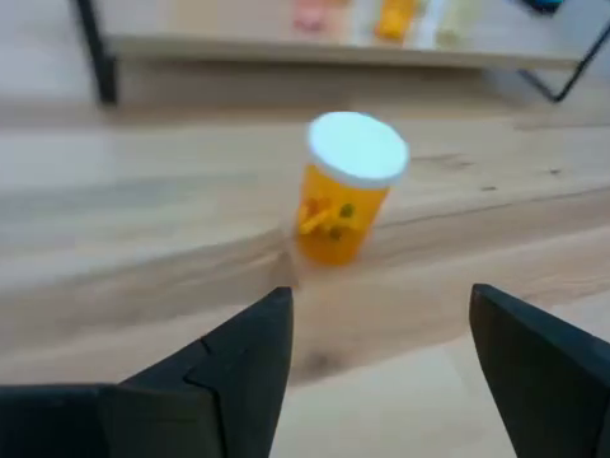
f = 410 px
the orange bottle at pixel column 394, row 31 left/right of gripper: right
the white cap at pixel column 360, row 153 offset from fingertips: left by 0 inches, up by 1 inch and forward by 3 inches
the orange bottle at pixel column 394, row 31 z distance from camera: 12 inches
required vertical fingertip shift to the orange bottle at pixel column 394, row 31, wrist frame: up by 4 inches
